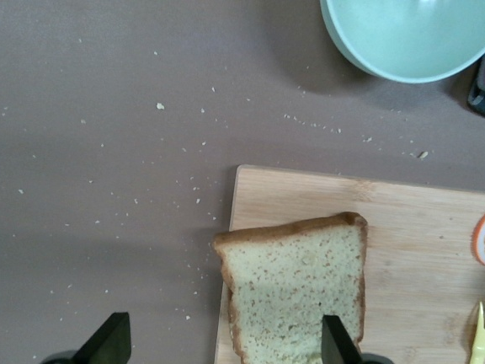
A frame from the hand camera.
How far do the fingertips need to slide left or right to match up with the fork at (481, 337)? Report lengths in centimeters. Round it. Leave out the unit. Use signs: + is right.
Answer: 22
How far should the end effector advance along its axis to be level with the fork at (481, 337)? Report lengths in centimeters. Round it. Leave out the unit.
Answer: 11
